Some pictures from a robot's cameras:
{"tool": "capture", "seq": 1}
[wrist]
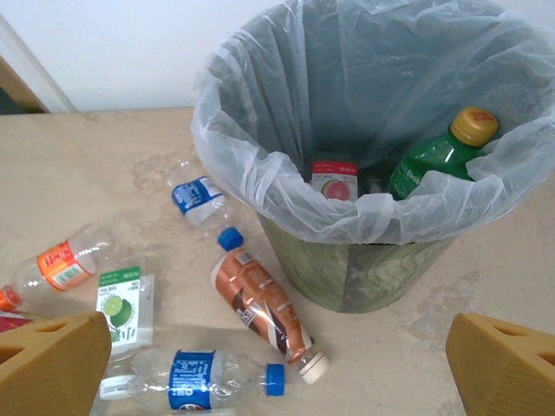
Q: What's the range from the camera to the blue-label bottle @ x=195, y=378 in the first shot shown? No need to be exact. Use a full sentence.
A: From where the picture was taken, the blue-label bottle @ x=195, y=378 in the first shot shown is about 33 cm away.
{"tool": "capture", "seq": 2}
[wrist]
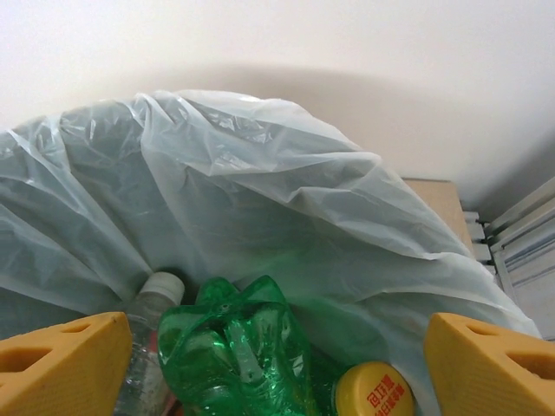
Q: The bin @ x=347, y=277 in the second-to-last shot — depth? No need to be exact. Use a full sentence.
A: The bin @ x=347, y=277 in the second-to-last shot appears at a camera distance of 28 cm.
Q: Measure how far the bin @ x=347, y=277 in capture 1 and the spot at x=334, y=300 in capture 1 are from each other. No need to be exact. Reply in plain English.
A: Straight-line distance, the bin @ x=347, y=277 in capture 1 to the spot at x=334, y=300 in capture 1: 9 cm.
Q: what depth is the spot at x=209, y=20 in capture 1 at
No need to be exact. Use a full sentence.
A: The spot at x=209, y=20 in capture 1 has a depth from the camera of 51 cm.
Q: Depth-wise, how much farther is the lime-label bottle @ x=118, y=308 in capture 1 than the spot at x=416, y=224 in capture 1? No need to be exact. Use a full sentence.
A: The lime-label bottle @ x=118, y=308 in capture 1 is farther from the camera than the spot at x=416, y=224 in capture 1 by 23 cm.
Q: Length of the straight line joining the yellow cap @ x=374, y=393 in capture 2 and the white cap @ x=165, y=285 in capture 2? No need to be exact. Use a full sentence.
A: The estimated distance from the white cap @ x=165, y=285 in capture 2 to the yellow cap @ x=374, y=393 in capture 2 is 15 cm.
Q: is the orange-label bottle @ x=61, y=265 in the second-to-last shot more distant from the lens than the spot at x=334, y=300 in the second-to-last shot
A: Yes.
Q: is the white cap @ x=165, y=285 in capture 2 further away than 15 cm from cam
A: Yes.
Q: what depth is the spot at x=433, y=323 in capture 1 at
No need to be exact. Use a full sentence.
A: Looking through the camera, the spot at x=433, y=323 in capture 1 is about 39 cm away.
